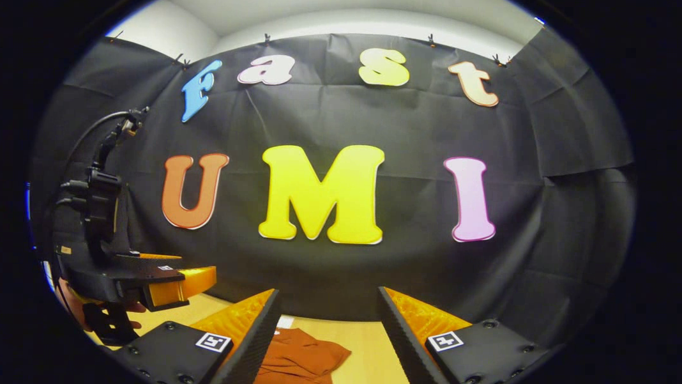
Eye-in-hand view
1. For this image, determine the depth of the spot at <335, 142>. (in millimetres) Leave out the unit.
657
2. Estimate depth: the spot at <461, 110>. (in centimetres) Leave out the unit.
66.8
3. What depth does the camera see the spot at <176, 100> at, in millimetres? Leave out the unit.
712
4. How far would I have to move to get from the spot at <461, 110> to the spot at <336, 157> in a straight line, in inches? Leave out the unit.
22.2
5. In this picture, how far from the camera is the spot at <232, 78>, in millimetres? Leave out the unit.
722
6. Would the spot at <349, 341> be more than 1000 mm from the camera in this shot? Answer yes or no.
No
